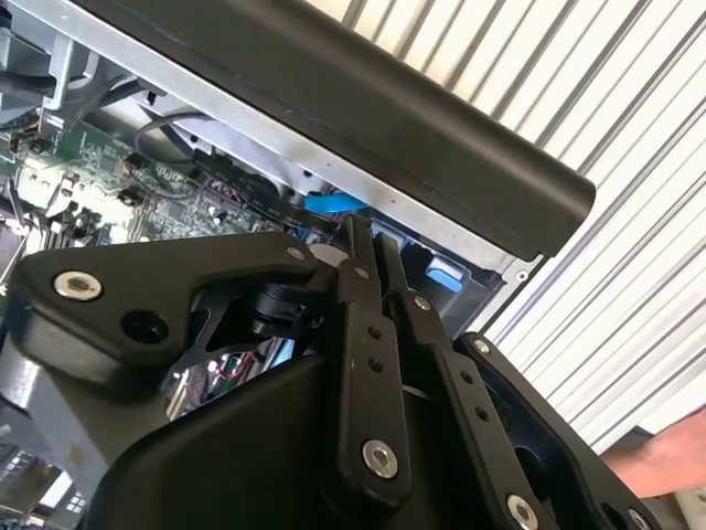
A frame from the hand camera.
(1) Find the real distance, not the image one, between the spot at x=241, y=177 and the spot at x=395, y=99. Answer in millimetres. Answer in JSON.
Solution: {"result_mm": 191}
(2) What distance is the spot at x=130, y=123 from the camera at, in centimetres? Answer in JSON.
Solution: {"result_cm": 32.4}
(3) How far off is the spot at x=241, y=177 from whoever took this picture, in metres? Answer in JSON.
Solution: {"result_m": 0.318}
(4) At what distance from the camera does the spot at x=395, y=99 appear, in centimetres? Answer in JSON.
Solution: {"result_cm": 15.3}
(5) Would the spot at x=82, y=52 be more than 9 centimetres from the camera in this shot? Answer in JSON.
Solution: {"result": true}
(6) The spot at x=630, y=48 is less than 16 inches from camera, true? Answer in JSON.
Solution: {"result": true}
